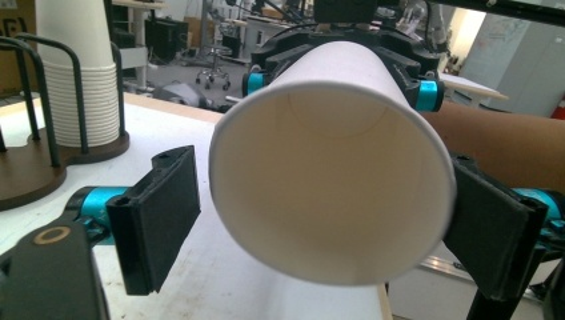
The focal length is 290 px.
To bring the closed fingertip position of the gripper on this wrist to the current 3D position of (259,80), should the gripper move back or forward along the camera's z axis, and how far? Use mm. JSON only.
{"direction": "forward", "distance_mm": 42}

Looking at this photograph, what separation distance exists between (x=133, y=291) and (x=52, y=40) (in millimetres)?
313

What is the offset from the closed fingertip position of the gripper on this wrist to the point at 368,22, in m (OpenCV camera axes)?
(0.049, -0.101, 0.082)

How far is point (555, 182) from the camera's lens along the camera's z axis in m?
0.267

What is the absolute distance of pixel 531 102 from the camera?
10.488 ft

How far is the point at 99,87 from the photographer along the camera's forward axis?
33.0 centimetres

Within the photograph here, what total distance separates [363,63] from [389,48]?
120 millimetres

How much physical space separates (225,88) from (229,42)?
3.504 feet

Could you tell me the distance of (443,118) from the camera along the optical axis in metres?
0.285

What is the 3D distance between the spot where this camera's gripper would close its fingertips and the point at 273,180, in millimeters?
15

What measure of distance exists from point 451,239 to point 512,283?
1.8 cm

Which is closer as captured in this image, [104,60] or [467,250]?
[467,250]

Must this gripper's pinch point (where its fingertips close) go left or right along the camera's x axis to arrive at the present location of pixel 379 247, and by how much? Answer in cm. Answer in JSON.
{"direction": "right", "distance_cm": 2.6}

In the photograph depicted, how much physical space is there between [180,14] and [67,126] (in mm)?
3904

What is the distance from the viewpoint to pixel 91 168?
1.082 feet

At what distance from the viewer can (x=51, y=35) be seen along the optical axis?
0.297 m

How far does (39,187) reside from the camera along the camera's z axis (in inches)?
10.56

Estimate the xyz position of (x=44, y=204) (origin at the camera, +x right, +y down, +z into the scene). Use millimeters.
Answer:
(-220, 41, 265)

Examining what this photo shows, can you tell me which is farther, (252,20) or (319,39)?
(252,20)

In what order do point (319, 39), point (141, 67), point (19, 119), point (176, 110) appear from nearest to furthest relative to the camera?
1. point (319, 39)
2. point (19, 119)
3. point (176, 110)
4. point (141, 67)

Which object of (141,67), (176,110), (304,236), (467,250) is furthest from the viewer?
(141,67)

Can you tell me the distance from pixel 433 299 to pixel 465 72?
351.6cm

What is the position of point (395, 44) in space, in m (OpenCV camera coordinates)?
(0.073, -0.075, 0.188)

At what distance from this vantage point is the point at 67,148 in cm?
33.4

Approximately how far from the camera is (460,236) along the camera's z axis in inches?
3.12

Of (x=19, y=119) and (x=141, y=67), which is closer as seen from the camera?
(x=19, y=119)

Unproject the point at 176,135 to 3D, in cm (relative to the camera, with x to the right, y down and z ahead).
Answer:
(-16.7, -3.9, 45.4)
